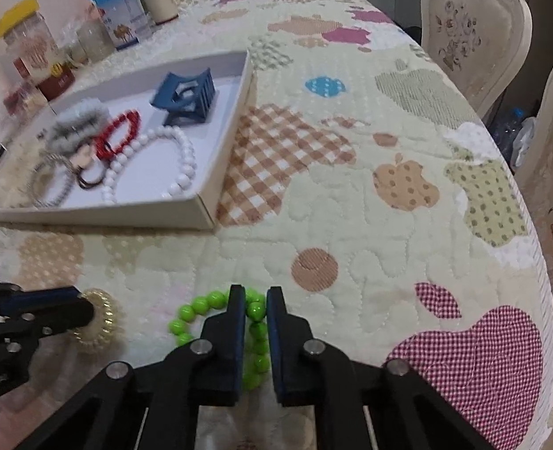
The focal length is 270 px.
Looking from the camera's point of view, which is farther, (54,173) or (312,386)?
(54,173)

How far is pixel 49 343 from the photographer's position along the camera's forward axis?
13.0cm

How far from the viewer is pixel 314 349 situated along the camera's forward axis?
0.07m

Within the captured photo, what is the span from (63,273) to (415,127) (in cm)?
31.7

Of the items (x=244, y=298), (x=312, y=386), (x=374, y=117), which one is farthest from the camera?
(x=374, y=117)

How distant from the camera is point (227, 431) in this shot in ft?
0.35

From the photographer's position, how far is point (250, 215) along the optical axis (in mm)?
172

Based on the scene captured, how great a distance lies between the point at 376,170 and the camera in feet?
0.60

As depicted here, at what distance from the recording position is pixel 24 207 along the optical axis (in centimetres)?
19.5

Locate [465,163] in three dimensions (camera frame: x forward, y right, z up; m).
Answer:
(0.180, 0.158, 0.049)

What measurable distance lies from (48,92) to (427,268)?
0.68 meters

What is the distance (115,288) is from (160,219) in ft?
0.19

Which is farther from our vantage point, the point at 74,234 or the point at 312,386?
the point at 74,234

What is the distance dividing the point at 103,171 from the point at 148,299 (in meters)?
0.14

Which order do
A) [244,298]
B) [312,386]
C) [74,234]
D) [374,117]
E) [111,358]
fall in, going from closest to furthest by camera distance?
[312,386], [244,298], [111,358], [74,234], [374,117]

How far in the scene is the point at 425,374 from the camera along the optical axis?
111 mm

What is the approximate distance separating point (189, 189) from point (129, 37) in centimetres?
53.3

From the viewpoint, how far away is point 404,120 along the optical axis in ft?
0.69

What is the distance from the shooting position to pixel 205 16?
0.48 m

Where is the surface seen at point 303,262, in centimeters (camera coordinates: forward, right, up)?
(15.2, 1.5, -2.1)

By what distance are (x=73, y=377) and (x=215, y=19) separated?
2.086 ft

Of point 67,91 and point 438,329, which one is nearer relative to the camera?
point 438,329

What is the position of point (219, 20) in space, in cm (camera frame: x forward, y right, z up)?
(44.0, -10.8, 42.8)
